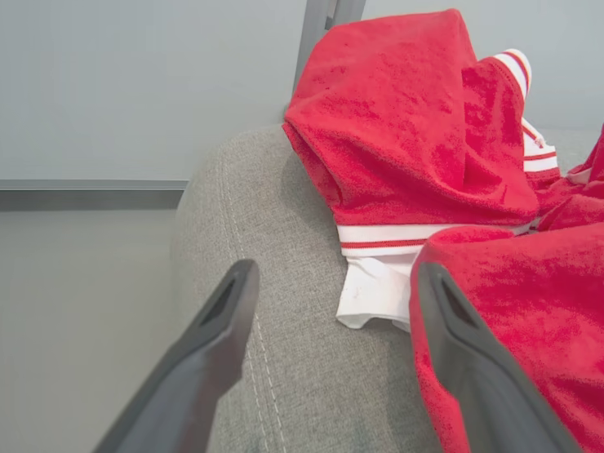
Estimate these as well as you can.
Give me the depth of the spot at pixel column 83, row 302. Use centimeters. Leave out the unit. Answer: 57.1
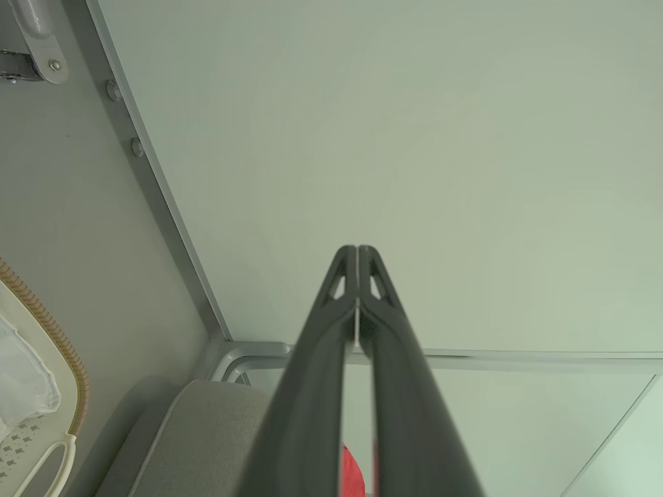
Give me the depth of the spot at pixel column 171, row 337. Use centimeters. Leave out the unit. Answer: 79.8
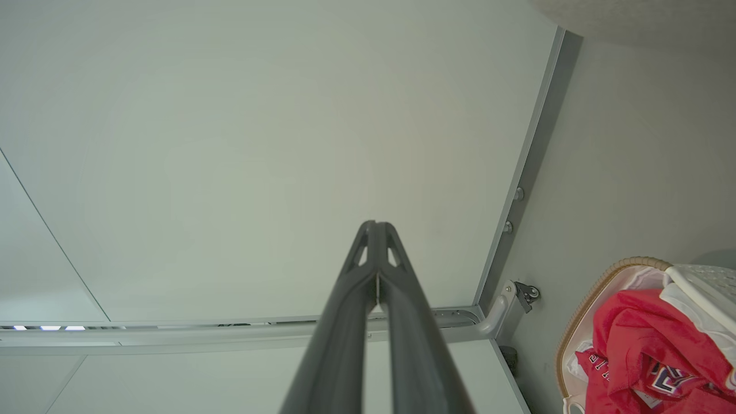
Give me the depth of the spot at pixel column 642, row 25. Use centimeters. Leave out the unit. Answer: 20.0
